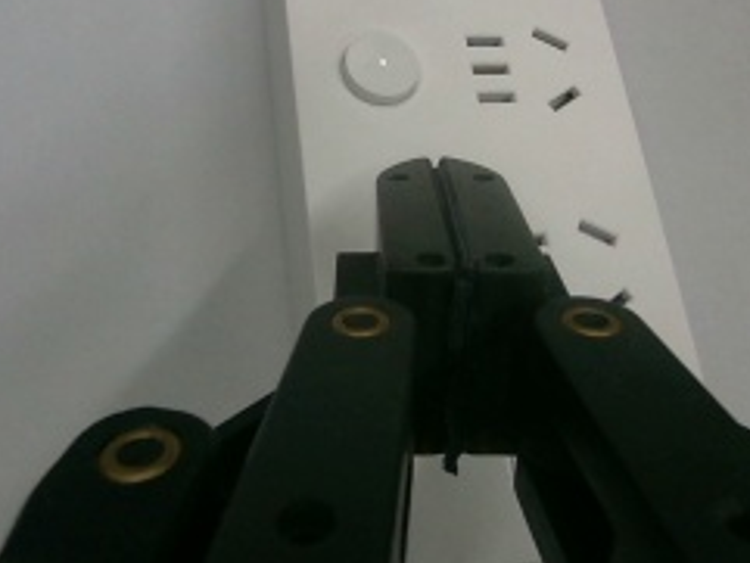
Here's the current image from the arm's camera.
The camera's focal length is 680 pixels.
How wide does the hand have to open to take the round button at <378, 63>?
About 1.4 cm across.
